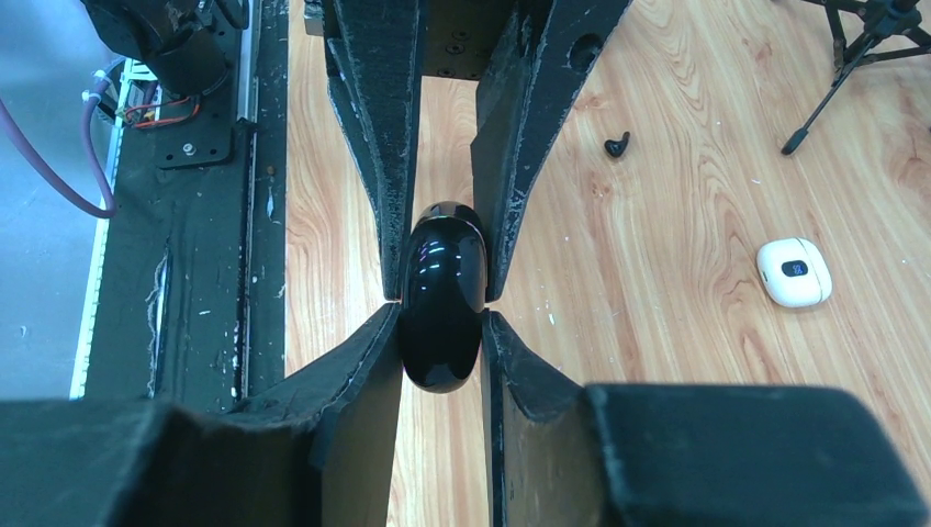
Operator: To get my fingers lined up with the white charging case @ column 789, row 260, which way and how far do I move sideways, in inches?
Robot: 10.1 in to the right
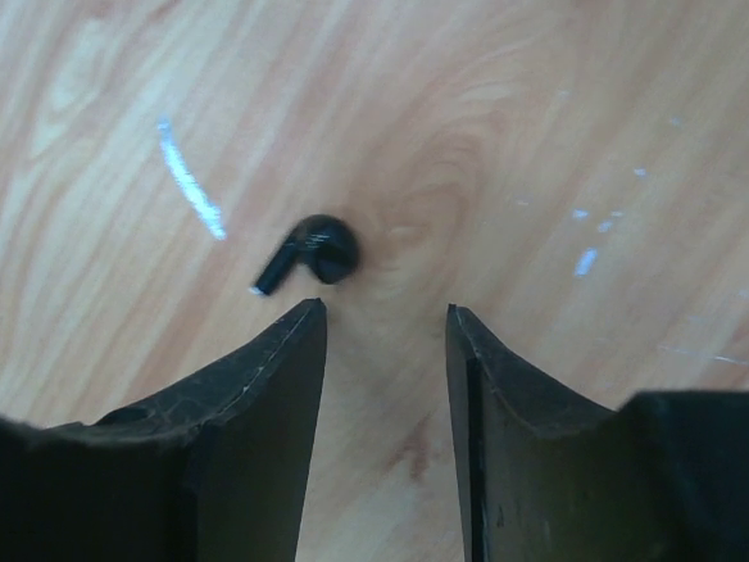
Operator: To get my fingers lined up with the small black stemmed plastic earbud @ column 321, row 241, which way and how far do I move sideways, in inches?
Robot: 0.6 in to the left
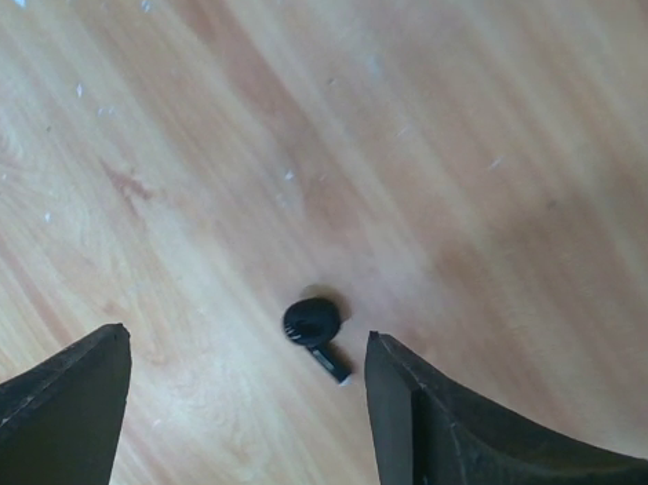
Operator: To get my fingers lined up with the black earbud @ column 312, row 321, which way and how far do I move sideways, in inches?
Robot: 0.8 in to the right
